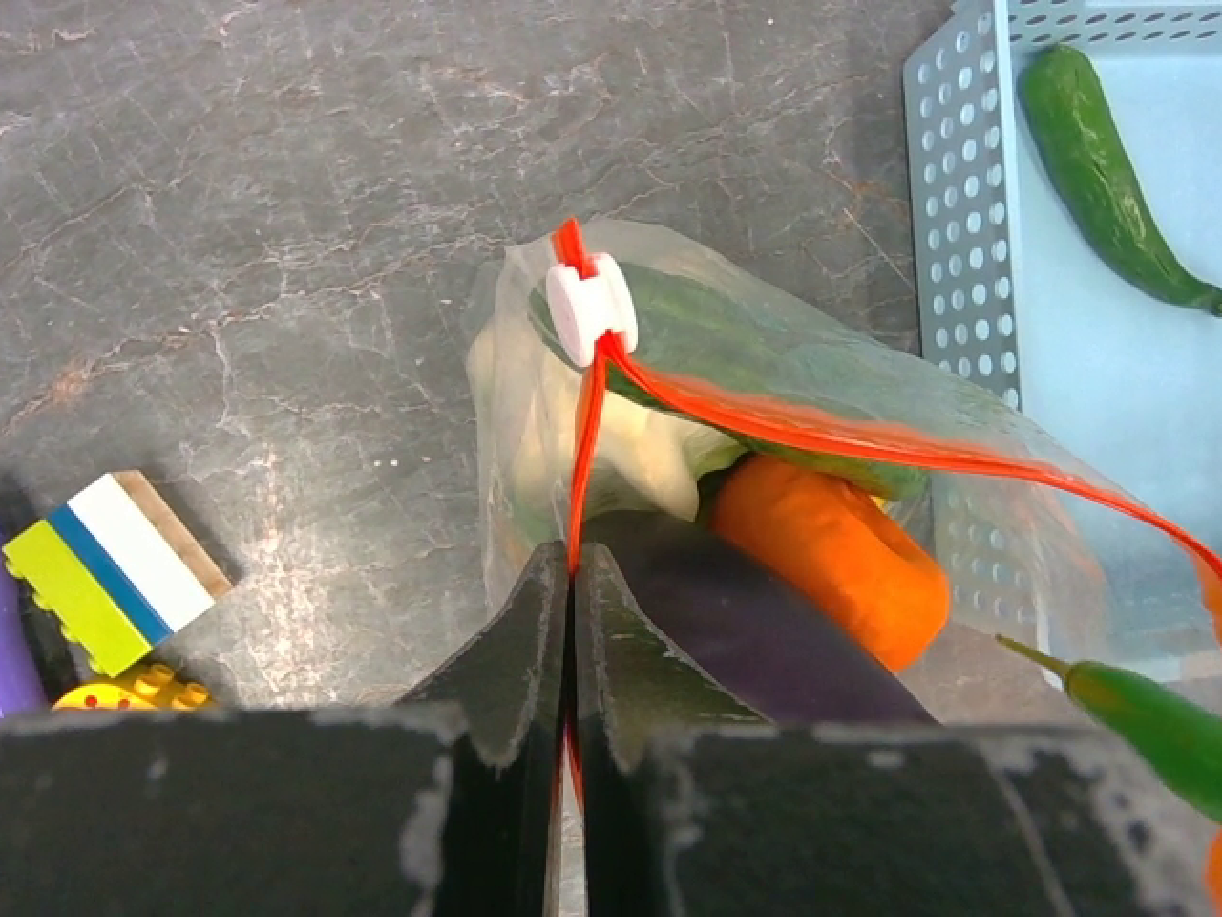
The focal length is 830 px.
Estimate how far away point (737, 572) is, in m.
0.210
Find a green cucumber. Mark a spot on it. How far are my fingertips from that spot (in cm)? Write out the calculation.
Where the fingertips would meet: pixel (573, 564), depth ≈ 14.9 cm
Green cucumber: pixel (1062, 94), depth ≈ 37.2 cm
Forward = object depth - fingertip depth = 37.2 - 14.9 = 22.3 cm
Right of the fingertips ≈ 21.9 cm
Down from the fingertips ≈ -18.5 cm
Distance = √(forward² + right² + down²) = √(22.3² + 21.9² + (-18.5)²) = 36.3 cm
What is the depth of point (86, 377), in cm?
33.6
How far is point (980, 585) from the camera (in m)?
0.378
